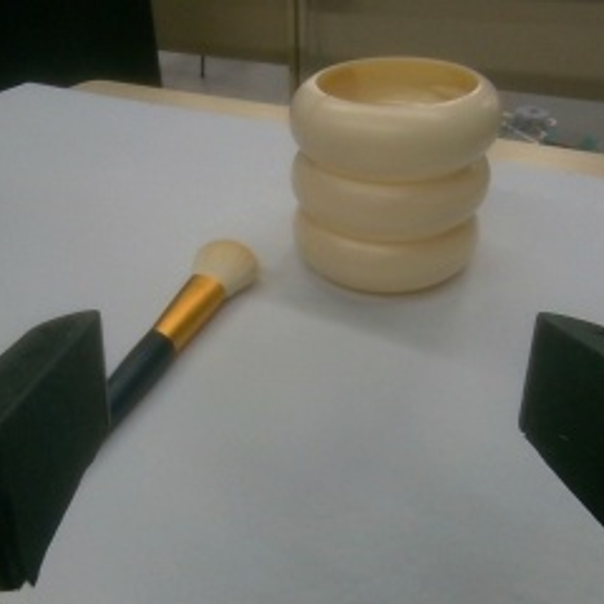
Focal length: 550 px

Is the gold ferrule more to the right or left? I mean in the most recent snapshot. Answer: left
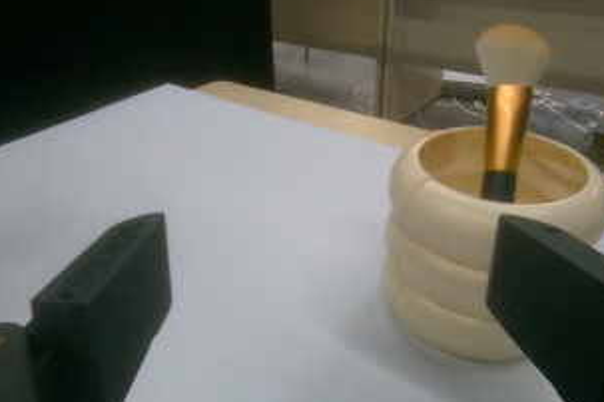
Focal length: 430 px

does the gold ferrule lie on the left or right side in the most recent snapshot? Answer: right
